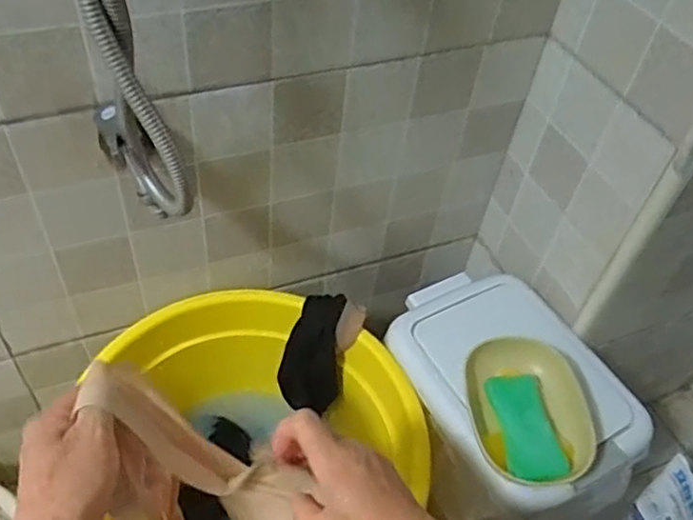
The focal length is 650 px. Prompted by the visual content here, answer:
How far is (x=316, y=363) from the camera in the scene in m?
0.753

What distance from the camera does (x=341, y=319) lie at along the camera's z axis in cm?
73.0

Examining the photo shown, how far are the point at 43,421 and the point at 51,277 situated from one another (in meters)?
0.300

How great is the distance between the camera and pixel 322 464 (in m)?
0.434

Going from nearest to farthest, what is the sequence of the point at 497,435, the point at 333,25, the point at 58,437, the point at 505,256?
the point at 58,437
the point at 333,25
the point at 497,435
the point at 505,256

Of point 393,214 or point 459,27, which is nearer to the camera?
point 459,27

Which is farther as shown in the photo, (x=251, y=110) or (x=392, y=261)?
(x=392, y=261)

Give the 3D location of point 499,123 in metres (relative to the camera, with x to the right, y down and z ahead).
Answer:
(0.178, -0.159, 0.762)

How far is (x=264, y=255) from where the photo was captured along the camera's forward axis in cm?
75.2

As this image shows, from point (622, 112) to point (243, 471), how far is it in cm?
46.7

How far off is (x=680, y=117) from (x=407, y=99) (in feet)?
0.809

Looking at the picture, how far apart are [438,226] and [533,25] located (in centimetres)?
26.9

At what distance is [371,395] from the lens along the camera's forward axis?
0.732m

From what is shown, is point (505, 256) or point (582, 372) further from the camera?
point (505, 256)

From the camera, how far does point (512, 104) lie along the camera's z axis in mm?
743

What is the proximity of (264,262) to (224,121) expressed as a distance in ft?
0.707

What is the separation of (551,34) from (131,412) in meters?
0.550

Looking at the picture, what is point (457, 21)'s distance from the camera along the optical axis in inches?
24.60

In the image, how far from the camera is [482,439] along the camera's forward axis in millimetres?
634

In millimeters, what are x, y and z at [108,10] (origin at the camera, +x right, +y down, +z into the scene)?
(-148, -155, 394)

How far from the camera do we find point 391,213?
0.792 m

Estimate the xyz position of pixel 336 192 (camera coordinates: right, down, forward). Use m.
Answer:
(-0.011, -0.075, 0.725)

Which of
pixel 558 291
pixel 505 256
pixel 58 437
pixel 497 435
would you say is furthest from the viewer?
pixel 505 256
